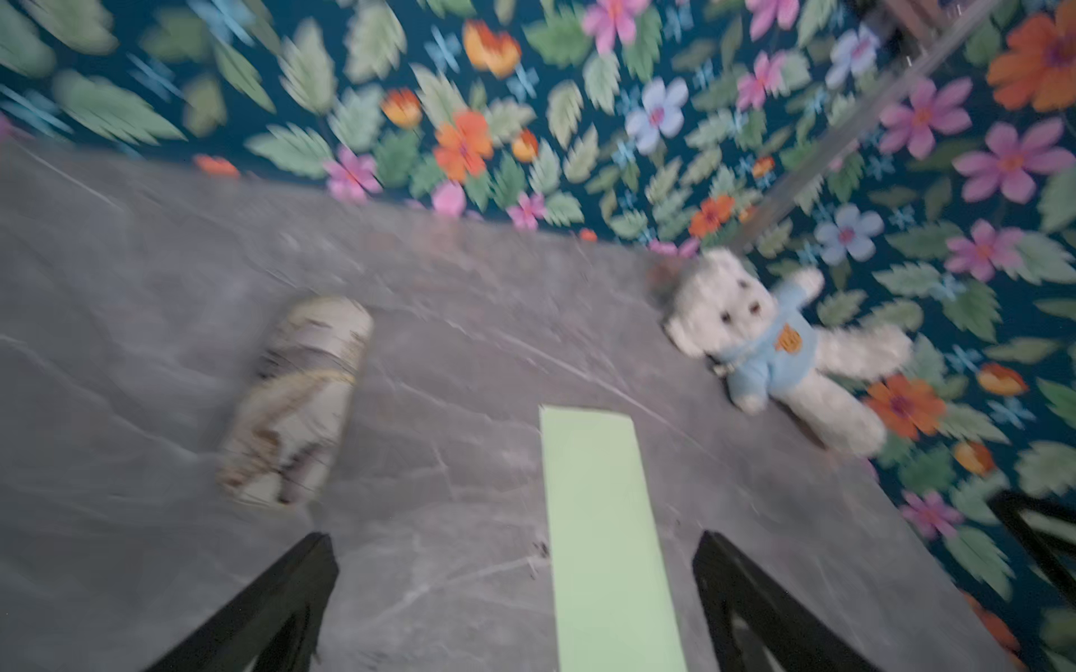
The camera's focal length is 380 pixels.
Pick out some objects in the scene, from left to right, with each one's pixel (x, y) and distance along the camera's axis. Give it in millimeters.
- beige cylindrical pouch: [282, 444]; 227 mm
- light green paper strip: [615, 612]; 289 mm
- white teddy bear: [761, 340]; 505 mm

